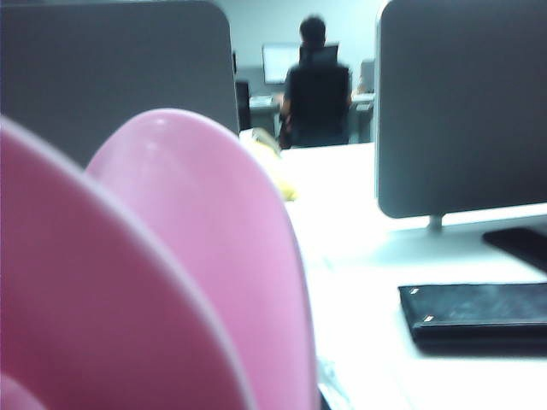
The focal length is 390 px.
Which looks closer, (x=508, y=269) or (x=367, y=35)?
(x=508, y=269)

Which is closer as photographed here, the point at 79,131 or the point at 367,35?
the point at 79,131

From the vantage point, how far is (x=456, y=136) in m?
0.568

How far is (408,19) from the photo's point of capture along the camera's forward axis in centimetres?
51.3

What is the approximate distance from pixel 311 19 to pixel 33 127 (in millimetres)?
2825

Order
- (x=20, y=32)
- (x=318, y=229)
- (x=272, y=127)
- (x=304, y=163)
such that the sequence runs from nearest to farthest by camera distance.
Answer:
(x=20, y=32) < (x=318, y=229) < (x=304, y=163) < (x=272, y=127)

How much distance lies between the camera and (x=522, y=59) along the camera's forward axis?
0.549 metres

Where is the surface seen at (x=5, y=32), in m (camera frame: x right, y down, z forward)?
(-0.313, -0.197, 0.443)

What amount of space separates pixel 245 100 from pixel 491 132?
101.05 inches

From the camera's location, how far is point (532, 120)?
578 millimetres

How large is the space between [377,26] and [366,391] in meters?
0.441

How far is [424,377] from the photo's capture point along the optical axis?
318mm

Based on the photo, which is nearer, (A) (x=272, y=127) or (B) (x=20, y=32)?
(B) (x=20, y=32)

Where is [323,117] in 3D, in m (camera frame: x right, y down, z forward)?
(0.368, -0.706, 3.173)

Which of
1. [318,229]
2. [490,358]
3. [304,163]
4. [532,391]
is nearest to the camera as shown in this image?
[532,391]

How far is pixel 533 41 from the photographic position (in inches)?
21.45

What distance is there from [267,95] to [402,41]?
11.836ft

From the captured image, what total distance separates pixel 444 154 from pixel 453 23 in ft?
0.578

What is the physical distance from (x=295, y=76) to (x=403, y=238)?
265.7 centimetres

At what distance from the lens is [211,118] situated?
51.5 centimetres

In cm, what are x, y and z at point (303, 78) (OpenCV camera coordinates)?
(19.8, -98.1, 303.5)

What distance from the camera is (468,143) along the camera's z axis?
57.4 centimetres

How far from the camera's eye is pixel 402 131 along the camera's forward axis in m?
0.554
